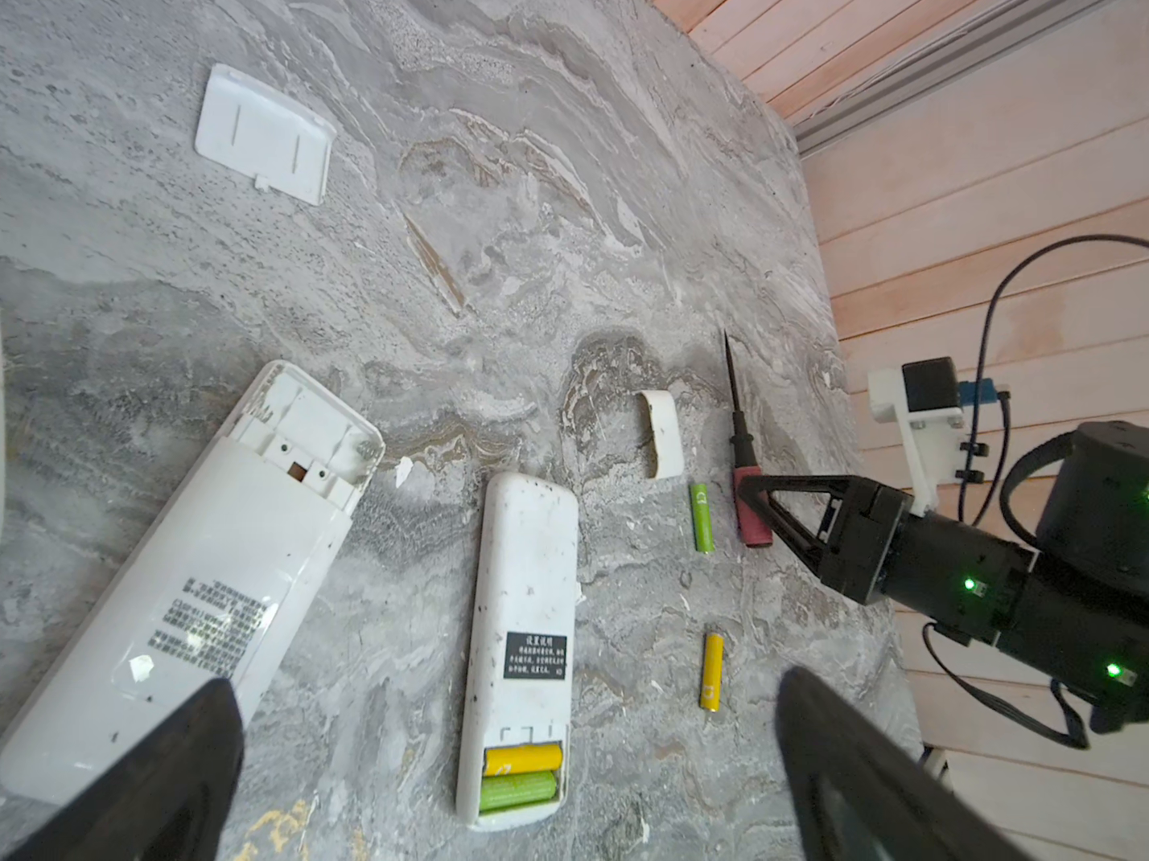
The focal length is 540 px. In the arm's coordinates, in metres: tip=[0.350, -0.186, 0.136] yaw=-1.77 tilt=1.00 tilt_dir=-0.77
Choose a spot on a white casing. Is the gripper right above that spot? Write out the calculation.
White casing: pixel (203, 608)
Going straight down, the gripper lands at: (279, 653)
Offset right in the image ≈ -0.025 m
Offset up in the image ≈ 0.013 m
Image right, in the arm's axes = (cos(yaw), sin(yaw)) = (cos(-1.77), sin(-1.77)) = (-0.198, -0.980)
Image up, in the arm's axes = (-sin(yaw), cos(yaw)) = (0.980, -0.198)
Move = offset right × image right + offset up × image up = -0.025 × (-0.198, -0.980) + 0.013 × (0.980, -0.198) = (0.018, 0.022) m
New position = tip + move = (0.350, -0.186) + (0.018, 0.022) = (0.368, -0.164) m
Distance to move = √(0.018² + 0.022²) = 0.028 m
Lined up (within 0.02 m)? 0.028 ≥ 0.02, so no
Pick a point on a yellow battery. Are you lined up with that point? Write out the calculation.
Yellow battery: pixel (530, 758)
Going straight down, the gripper lands at: (279, 653)
Offset right in the image ≈ 0.110 m
Offset up in the image ≈ -0.046 m
Image right, in the arm's axes = (cos(yaw), sin(yaw)) = (cos(-1.77), sin(-1.77)) = (-0.198, -0.980)
Image up, in the arm's axes = (-sin(yaw), cos(yaw)) = (0.980, -0.198)
Move = offset right × image right + offset up × image up = 0.110 × (-0.198, -0.980) + (-0.046) × (0.980, -0.198) = (-0.067, -0.099) m
New position = tip + move = (0.350, -0.186) + (-0.067, -0.099) = (0.283, -0.285) m
Distance to move = √((-0.067)² + (-0.099)²) = 0.120 m
Lined up (within 0.02 m)? 0.120 ≥ 0.02, so no
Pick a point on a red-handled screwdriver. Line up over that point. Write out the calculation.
Red-handled screwdriver: pixel (755, 534)
Going straight down, the gripper lands at: (279, 653)
Offset right in the image ≈ 0.331 m
Offset up in the image ≈ 0.052 m
Image right, in the arm's axes = (cos(yaw), sin(yaw)) = (cos(-1.77), sin(-1.77)) = (-0.198, -0.980)
Image up, in the arm's axes = (-sin(yaw), cos(yaw)) = (0.980, -0.198)
Move = offset right × image right + offset up × image up = 0.331 × (-0.198, -0.980) + 0.052 × (0.980, -0.198) = (-0.015, -0.335) m
New position = tip + move = (0.350, -0.186) + (-0.015, -0.335) = (0.335, -0.521) m
Distance to move = √((-0.015)² + (-0.335)²) = 0.335 m
Lined up before moving (within 0.02 m)? 0.335 ≥ 0.02, so no
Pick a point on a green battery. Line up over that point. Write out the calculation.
Green battery: pixel (696, 487)
Going straight down, the gripper lands at: (279, 653)
Offset right in the image ≈ 0.272 m
Offset up in the image ≈ 0.078 m
Image right, in the arm's axes = (cos(yaw), sin(yaw)) = (cos(-1.77), sin(-1.77)) = (-0.198, -0.980)
Image up, in the arm's axes = (-sin(yaw), cos(yaw)) = (0.980, -0.198)
Move = offset right × image right + offset up × image up = 0.272 × (-0.198, -0.980) + 0.078 × (0.980, -0.198) = (0.023, -0.282) m
New position = tip + move = (0.350, -0.186) + (0.023, -0.282) = (0.373, -0.468) m
Distance to move = √(0.023² + (-0.282)²) = 0.283 m
Lined up before moving (within 0.02 m)? 0.283 ≥ 0.02, so no
